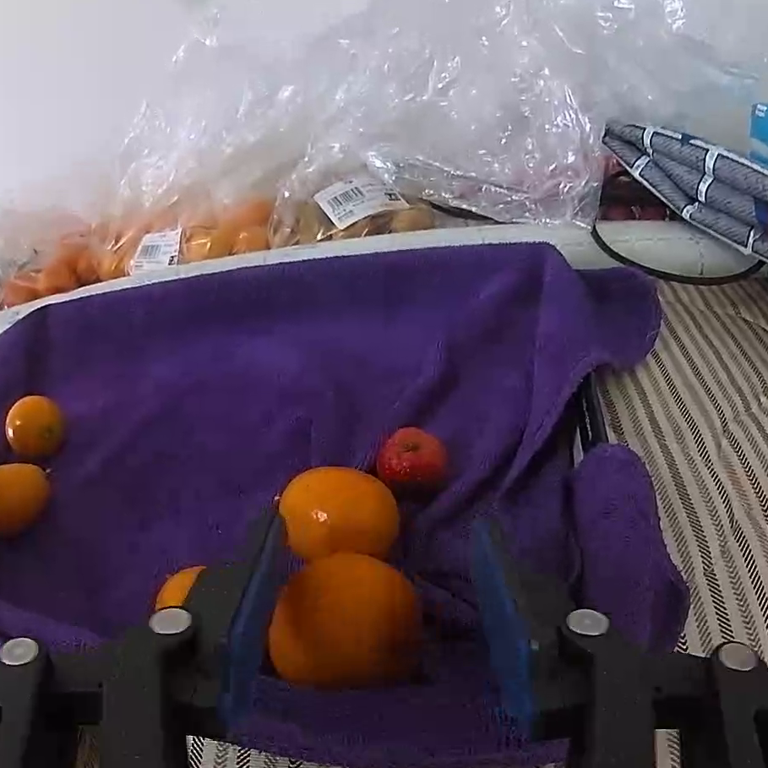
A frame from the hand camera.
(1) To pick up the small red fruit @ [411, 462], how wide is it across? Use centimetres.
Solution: 2.4
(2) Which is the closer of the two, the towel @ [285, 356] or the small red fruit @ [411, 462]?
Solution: small red fruit
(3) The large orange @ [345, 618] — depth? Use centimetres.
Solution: 11.1
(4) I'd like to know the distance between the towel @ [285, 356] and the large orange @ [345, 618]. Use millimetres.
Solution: 158
